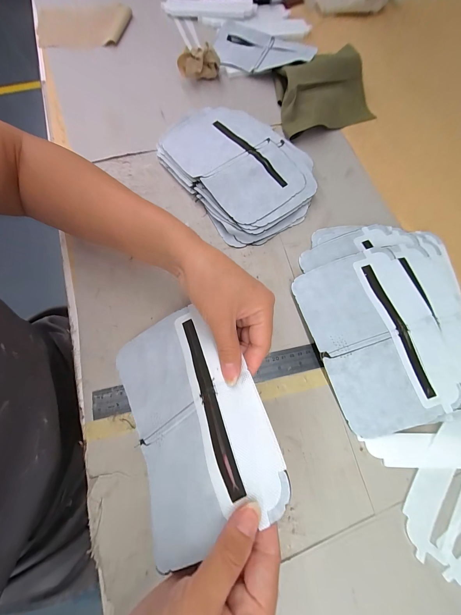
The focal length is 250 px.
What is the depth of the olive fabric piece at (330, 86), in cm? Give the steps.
Endpoints: (276, 97), (362, 77)
Real size ≈ 15.2 cm
Apparent size = sqrt((362 - 276)^2 + (97 - 77)^2) = 88 px
Depth = focal length * real size / apparent size = 250 * 15.2 / 88 = 43.2 cm
